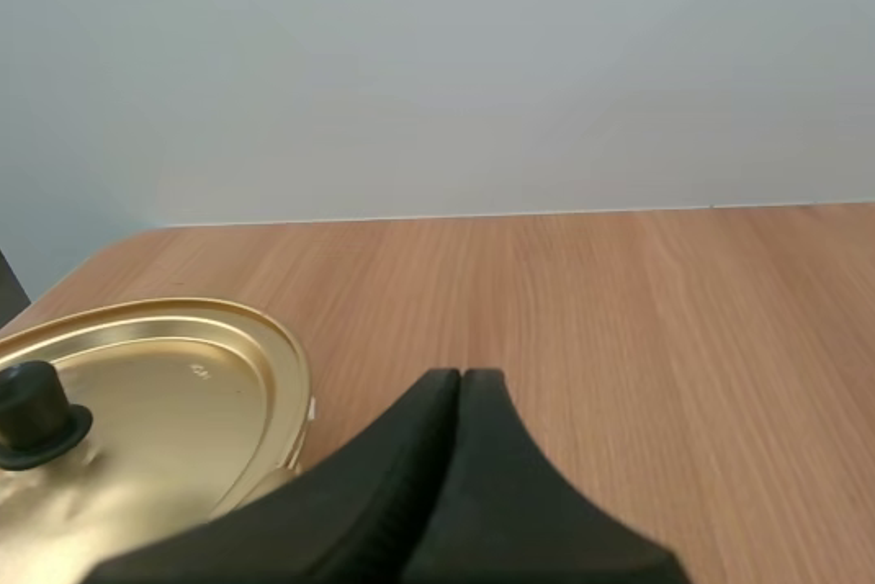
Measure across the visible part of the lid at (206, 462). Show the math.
Actual size ≈ 8.4 cm
Edge pixels: (46, 462), (295, 462)
Size in the image = 295 - 46 = 249 px
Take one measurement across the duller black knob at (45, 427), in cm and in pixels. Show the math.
Actual size ≈ 3.2 cm
Edge pixels: (45, 362), (45, 463)
Size in the image = 463 - 362 = 101 px
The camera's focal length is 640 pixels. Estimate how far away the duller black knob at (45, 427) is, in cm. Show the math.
Depth = focal length × actual size / size in the image = 640 × 3.2 / 101 = 20.3 cm
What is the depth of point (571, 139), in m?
0.48
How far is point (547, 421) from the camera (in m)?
0.31
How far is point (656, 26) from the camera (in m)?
0.44
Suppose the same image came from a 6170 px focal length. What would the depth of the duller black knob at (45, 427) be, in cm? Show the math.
Depth = focal length × actual size / size in the image = 6170 × 3.2 / 101 = 195.5 cm
